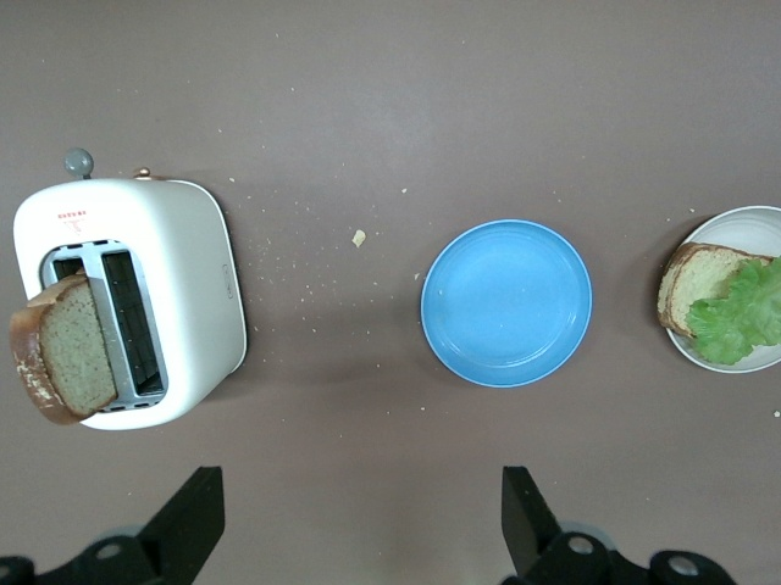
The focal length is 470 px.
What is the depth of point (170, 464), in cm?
60.4
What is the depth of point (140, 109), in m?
0.522
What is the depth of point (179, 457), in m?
0.603
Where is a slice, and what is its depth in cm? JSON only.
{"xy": [57, 344], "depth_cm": 35.3}
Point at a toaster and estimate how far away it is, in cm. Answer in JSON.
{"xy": [148, 237], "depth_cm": 39.2}
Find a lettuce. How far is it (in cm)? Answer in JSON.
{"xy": [734, 323], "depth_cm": 51.8}
